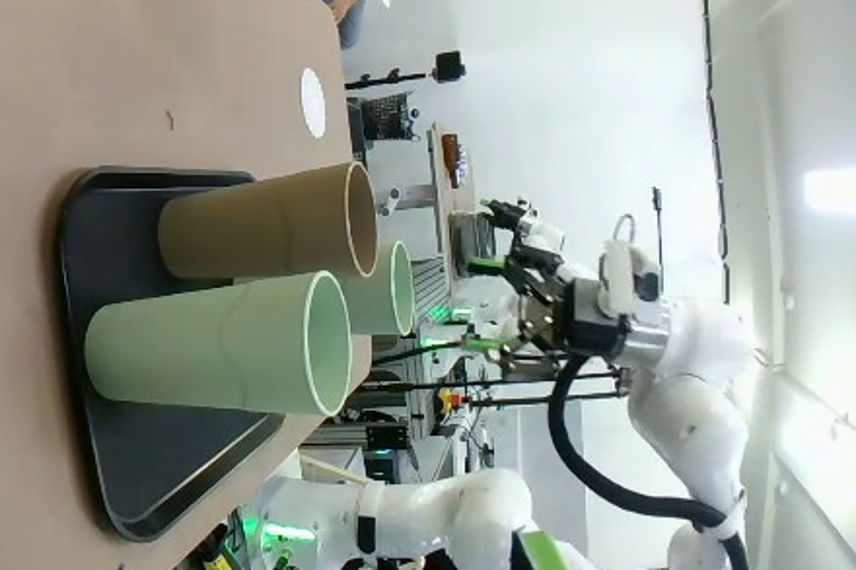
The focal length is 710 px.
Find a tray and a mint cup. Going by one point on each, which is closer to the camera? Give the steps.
Tray: pixel (156, 460), depth ≈ 52.3 cm
Mint cup: pixel (263, 345), depth ≈ 38.4 cm
Compare the depths: 38.4 < 52.3
Closer to the camera: mint cup
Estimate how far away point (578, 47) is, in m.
3.245
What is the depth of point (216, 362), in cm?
39.5
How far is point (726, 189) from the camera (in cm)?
343.1
